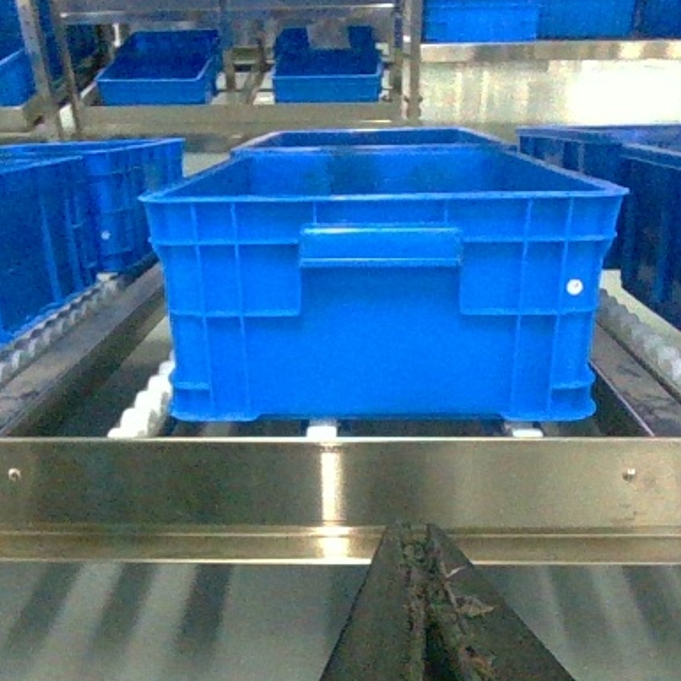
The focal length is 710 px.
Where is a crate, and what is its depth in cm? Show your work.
Pixel: (381, 278)
Edge pixels: (165, 274), (600, 274)
Span in the image = 600 - 165 = 435 px
Physical span: about 29.1 cm
Depth = focal length * physical span / span in the image = 710 * 29.1 / 435 = 47.5 cm
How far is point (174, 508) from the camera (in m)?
0.471
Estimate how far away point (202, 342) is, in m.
0.498
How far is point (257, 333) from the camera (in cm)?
49.0
